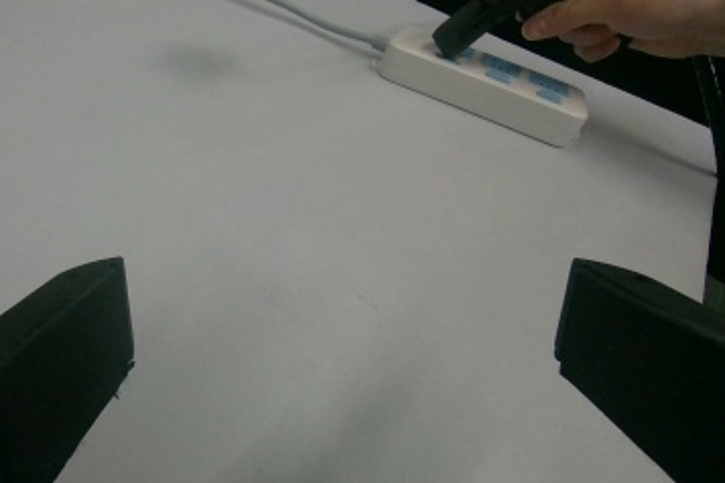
Figure out the length of the power strip near (516, 96). [cm] Answer in JSON.
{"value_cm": 16.4}
Estimate depth: the power strip near (516, 96). [cm] Answer in JSON.
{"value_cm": 34.0}
